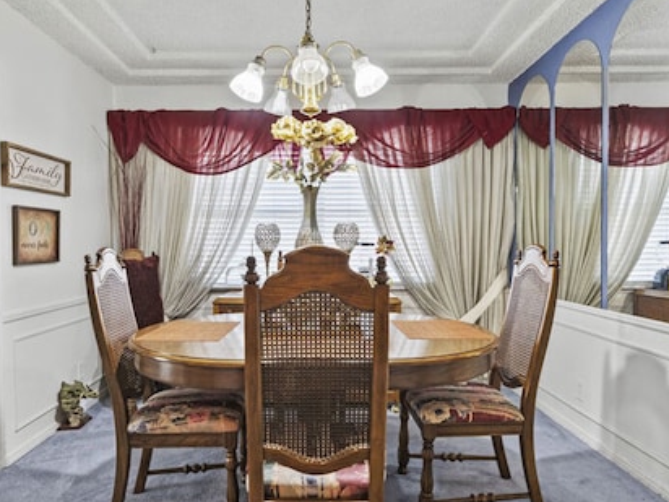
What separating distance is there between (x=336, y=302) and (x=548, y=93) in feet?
9.58

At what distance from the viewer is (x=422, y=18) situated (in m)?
3.31

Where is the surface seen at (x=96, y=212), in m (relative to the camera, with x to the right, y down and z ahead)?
(-1.84, -0.30, 3.90)

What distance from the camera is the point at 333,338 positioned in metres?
1.44

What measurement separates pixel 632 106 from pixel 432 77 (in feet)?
5.62

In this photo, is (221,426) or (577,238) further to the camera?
(577,238)

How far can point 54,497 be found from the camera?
7.43ft

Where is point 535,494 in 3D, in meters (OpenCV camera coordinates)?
(0.82, 1.00, 2.18)

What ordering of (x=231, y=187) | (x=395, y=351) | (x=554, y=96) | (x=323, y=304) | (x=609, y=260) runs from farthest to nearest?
1. (x=231, y=187)
2. (x=554, y=96)
3. (x=609, y=260)
4. (x=395, y=351)
5. (x=323, y=304)

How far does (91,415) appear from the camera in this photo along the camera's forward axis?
337 cm

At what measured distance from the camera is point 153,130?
406 cm

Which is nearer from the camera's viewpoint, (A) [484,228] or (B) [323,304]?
(B) [323,304]

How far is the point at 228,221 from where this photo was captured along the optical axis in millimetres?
4164

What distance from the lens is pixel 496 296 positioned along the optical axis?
4.12 m

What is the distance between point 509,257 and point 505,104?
1.25 meters

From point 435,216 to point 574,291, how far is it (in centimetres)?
124

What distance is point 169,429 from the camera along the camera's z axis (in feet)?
6.34

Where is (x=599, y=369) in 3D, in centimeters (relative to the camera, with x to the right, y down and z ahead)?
(145, 65, 293)

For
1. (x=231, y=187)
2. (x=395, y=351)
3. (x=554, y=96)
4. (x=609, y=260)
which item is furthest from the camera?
(x=231, y=187)

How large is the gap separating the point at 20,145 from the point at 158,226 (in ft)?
4.60

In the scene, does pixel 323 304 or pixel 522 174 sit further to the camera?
pixel 522 174

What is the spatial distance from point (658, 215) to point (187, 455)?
264cm

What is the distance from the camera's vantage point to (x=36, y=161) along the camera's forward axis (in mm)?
2986
